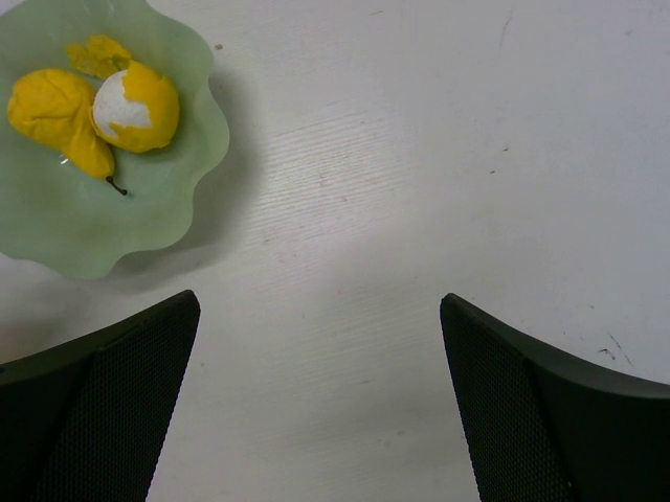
Input: How far do the fingertips need to slide left or right to match up with the peeled fruit seen at (135, 104)?
Output: Left by 14.8 cm
Input: left or right of the jaws: the bowl seen at (62, 226)
Output: Left
Input: i need the depth for the peeled fruit seen at (135, 104)
Output: 31.1 cm
Input: Can you tell how far the bowl seen at (62, 226) is from the camera?
Output: 33.9 cm
Input: Looking at the gripper, is the pear seen at (51, 110) off to its left or its right?
Output: Left
